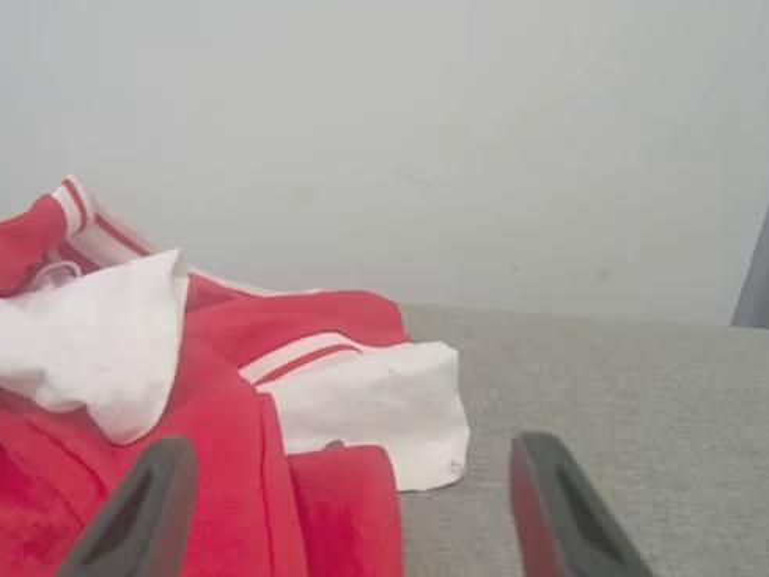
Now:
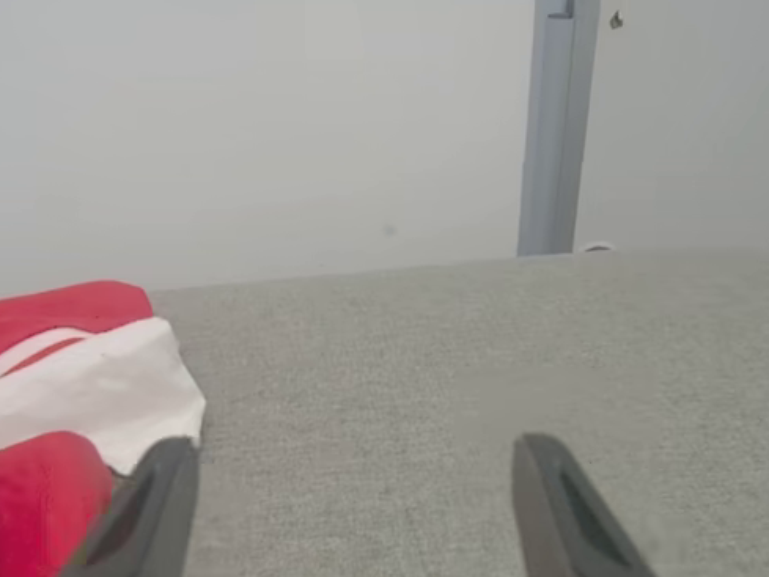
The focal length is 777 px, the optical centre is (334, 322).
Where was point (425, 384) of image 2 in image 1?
[678, 453]
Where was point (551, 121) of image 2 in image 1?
out of view
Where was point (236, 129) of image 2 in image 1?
[470, 152]
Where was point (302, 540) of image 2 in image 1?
out of view
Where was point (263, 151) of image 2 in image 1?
[491, 176]
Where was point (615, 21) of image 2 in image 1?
out of view
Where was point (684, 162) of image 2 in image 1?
out of view
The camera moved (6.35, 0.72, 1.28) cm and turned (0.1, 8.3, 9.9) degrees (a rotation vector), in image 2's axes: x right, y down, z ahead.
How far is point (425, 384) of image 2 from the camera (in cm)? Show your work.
Match in image 1: (678, 453)
Lens distortion: small
Corrected for the turn = (678, 453) rotated by (-0.1, -8.3, -9.9) degrees = (567, 399)
Parallax in x = 567 - 425 = 142 px
Pixels from centre = 567 - 334 = 233 px
Depth = (focal length * move right - pixels from centre * move ahead) / parallax = (777 * 6.35 - 233 * 1.28) / 142 = (4933.95 - 298.24) / 142 = 4635.71 / 142 = 32.6 cm
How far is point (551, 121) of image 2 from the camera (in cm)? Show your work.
Match in image 1: out of view, so can't triangulate
Depth: about 59.5 cm
